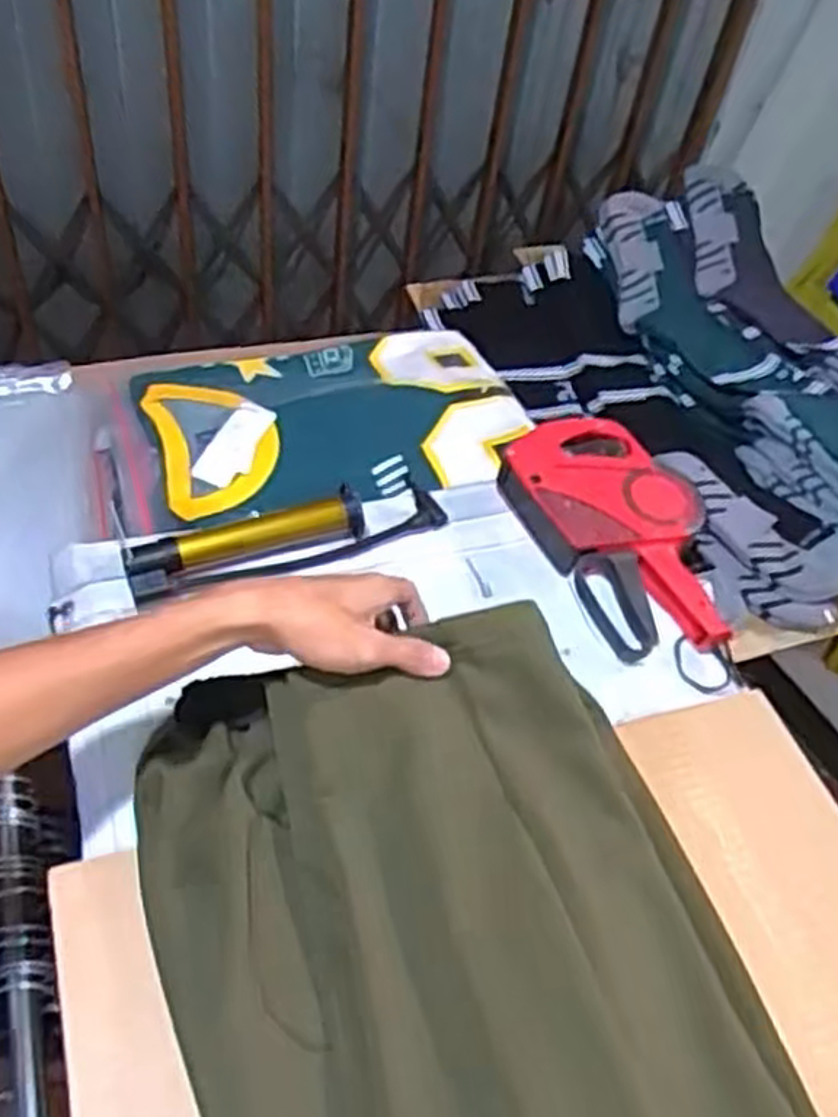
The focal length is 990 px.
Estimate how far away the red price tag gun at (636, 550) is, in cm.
80.2
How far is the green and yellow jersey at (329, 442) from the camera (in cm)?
97.1
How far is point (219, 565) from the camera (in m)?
0.753
